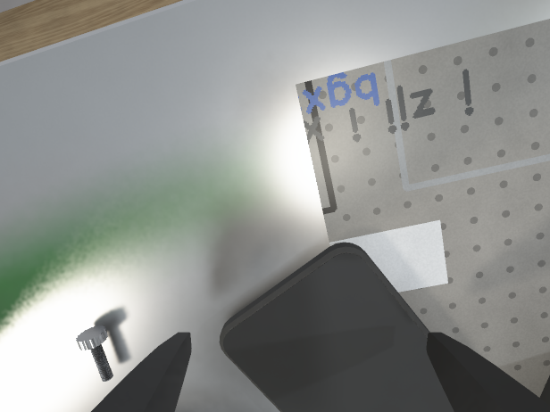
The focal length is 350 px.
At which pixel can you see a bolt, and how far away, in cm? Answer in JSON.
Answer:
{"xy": [94, 343], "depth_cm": 14.9}

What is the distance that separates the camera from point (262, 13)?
0.123 m

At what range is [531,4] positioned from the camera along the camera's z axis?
0.386 ft

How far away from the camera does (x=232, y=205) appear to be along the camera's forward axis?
0.141m

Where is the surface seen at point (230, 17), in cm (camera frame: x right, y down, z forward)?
(-1.6, -6.7, 12.3)

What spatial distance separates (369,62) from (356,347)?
112 mm

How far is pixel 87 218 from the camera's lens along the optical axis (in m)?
0.146

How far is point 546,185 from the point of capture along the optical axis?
5.19 inches

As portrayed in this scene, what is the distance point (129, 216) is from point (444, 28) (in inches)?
5.44

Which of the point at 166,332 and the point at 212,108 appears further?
the point at 166,332

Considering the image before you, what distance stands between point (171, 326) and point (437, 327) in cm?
11.7

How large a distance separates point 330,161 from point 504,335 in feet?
0.350

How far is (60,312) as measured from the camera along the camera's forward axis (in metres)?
0.159

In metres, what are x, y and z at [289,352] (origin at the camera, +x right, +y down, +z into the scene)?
(0.006, 0.062, 0.147)

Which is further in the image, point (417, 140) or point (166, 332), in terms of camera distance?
point (166, 332)

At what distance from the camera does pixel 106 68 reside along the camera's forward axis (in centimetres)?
13.0

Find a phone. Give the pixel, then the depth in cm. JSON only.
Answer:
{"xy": [337, 345], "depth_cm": 14.5}

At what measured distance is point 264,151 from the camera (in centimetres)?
13.5
